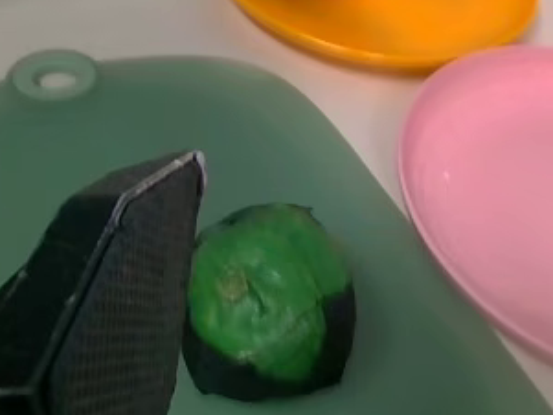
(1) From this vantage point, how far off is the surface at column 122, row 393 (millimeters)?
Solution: Close to 75 mm.
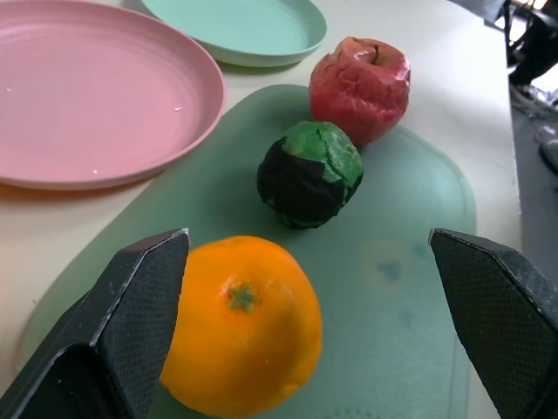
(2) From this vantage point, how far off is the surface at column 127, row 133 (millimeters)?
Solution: Close to 235 mm.
